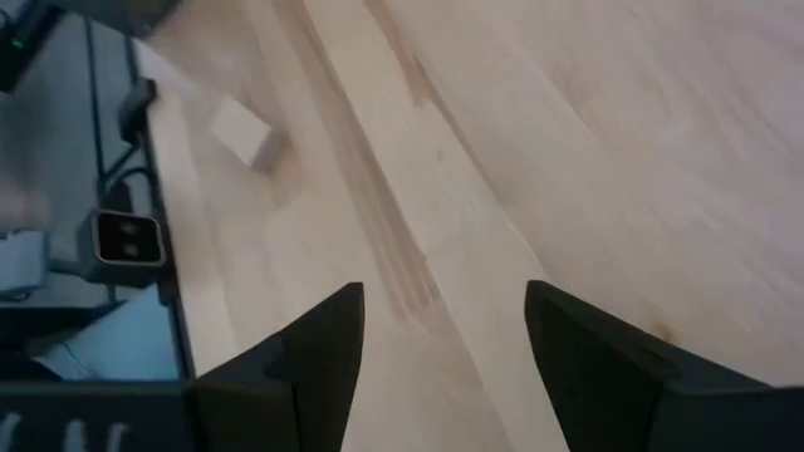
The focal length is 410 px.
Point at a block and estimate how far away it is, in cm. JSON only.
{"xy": [244, 133], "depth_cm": 26.6}
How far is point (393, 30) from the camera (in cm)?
23.5
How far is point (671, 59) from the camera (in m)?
0.158
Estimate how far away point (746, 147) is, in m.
0.141
